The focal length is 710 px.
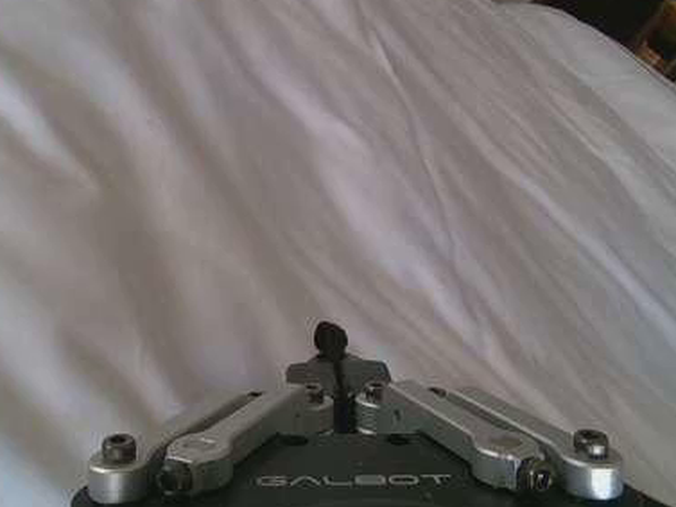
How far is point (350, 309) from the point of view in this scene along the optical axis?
305 mm

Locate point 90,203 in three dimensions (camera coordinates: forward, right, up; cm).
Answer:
(24.1, -8.6, 1.7)

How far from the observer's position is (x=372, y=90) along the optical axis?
0.496 m

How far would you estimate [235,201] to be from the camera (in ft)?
1.004

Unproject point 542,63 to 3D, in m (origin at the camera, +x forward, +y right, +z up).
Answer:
(1.071, 0.307, 0.287)

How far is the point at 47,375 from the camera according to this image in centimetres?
18.2

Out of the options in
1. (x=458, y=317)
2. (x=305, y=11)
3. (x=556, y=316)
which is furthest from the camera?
(x=305, y=11)

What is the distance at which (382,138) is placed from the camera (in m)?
0.441

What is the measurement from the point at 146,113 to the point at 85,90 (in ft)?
0.091

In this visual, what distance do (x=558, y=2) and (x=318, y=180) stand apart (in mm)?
3547

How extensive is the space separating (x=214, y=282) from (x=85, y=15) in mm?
163

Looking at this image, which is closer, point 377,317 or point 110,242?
point 110,242

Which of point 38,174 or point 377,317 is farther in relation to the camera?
point 377,317

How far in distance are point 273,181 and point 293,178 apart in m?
0.018

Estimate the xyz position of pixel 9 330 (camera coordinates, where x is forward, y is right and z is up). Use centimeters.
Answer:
(18.4, -8.7, -2.1)

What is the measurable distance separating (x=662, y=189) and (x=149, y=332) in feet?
2.585

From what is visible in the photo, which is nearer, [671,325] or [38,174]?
[38,174]

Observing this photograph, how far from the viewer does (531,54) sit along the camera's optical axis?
1101mm

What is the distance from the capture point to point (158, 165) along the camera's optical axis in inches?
11.13

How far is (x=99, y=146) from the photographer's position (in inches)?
10.54

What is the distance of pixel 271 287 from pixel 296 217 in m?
0.068

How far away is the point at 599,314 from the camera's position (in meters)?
0.489

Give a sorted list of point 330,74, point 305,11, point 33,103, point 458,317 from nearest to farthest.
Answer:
point 33,103 → point 458,317 → point 330,74 → point 305,11
